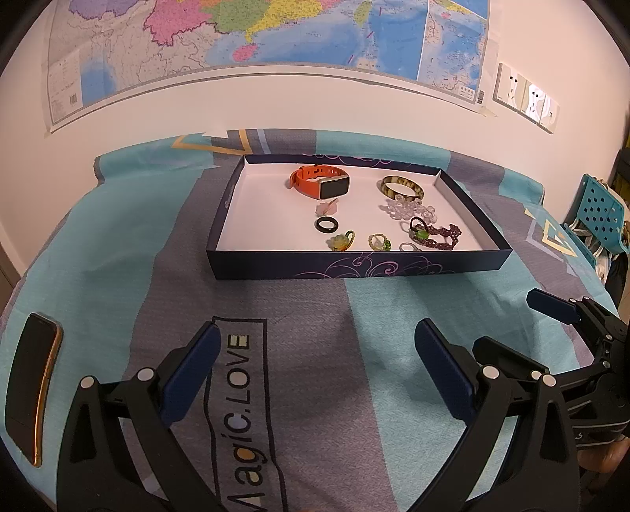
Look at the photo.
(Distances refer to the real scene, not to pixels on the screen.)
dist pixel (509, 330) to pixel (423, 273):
10.6 cm
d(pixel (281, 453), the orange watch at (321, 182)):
24.7 cm
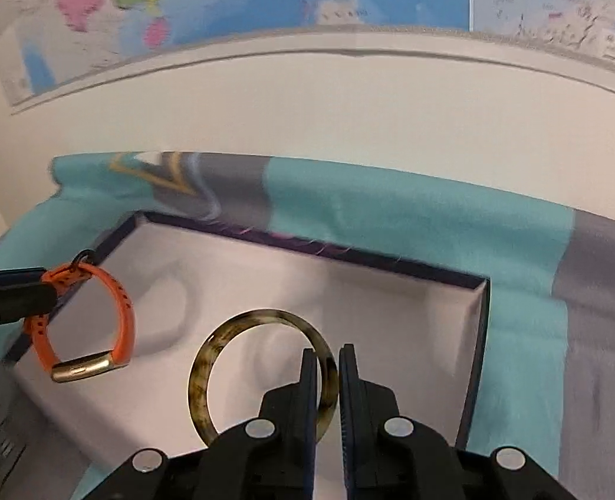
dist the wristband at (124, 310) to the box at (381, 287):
15.6 cm
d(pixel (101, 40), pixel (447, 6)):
35.8 cm
